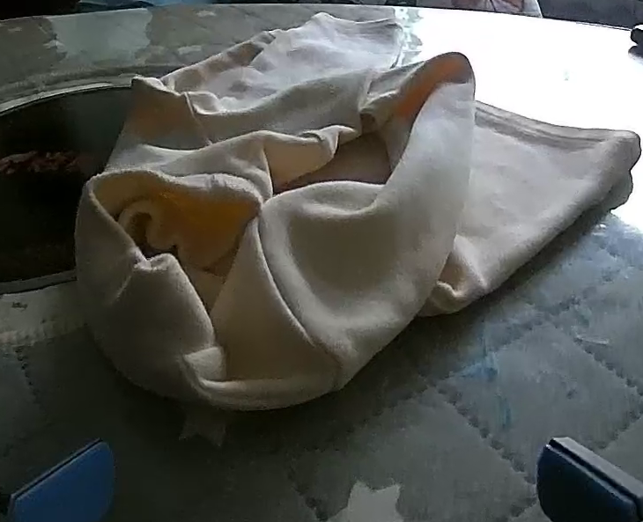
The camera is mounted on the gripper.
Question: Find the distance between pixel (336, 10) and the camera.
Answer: 58.5 cm

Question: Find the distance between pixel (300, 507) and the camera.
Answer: 16.7 cm

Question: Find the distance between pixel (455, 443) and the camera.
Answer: 18.3 cm

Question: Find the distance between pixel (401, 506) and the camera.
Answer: 16.6 cm

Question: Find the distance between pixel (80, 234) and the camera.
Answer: 19.5 cm

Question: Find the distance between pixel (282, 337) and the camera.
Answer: 18.5 cm

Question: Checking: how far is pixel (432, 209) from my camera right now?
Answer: 23.0 cm

